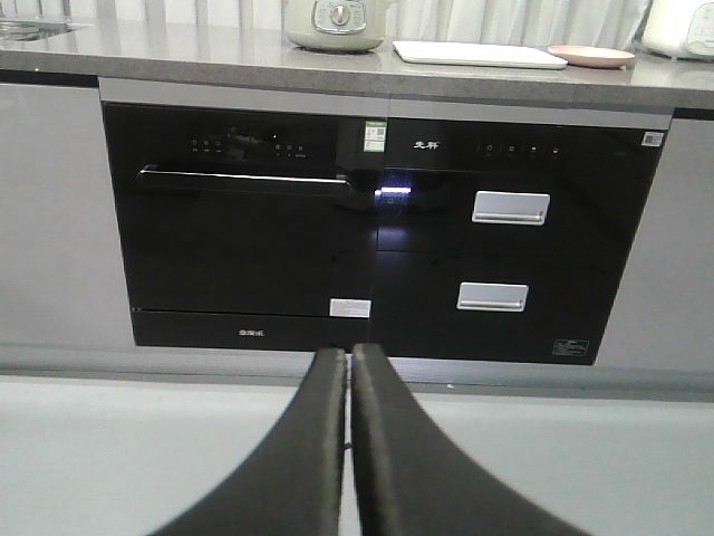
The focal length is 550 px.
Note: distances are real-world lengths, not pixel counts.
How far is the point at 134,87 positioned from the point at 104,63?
0.222ft

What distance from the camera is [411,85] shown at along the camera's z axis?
3.590 feet

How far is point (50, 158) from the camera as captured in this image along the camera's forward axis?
114.6 cm

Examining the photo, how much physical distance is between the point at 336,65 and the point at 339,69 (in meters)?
0.043

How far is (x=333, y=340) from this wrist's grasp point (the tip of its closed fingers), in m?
1.286

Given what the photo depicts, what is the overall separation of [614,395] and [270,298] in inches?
38.57

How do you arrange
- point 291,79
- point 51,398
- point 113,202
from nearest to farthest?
point 291,79, point 113,202, point 51,398

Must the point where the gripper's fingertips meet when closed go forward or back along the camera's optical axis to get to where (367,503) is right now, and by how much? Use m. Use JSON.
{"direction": "back", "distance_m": 0.046}

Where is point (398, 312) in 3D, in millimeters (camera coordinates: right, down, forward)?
(134, 167, 1352)

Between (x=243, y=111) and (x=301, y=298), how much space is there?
1.541 feet

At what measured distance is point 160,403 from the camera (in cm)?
139.6

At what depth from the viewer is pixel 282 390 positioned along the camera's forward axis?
1.467 m

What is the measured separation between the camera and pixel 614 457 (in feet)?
4.393

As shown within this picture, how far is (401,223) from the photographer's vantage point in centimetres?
123.5

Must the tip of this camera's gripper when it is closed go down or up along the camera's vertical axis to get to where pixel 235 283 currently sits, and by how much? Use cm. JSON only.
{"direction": "down", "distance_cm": 6.2}

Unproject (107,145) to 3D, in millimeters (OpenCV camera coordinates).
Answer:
(-486, -203, 1143)

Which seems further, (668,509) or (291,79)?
(668,509)

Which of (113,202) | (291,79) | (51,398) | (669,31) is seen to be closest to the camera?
(291,79)

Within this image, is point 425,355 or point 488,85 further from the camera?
point 425,355

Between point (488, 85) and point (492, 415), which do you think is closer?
point (488, 85)

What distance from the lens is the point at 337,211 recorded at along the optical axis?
1216 mm

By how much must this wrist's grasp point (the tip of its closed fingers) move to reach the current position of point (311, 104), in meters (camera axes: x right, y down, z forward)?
(-0.065, -0.310, 0.988)

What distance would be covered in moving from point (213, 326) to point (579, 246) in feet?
2.922

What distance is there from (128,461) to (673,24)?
172.6 centimetres

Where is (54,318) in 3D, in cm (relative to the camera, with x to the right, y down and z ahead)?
(-69.5, 17.9, 133.6)

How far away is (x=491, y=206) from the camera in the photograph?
4.010ft

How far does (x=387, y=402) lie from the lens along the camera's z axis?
3.60 inches
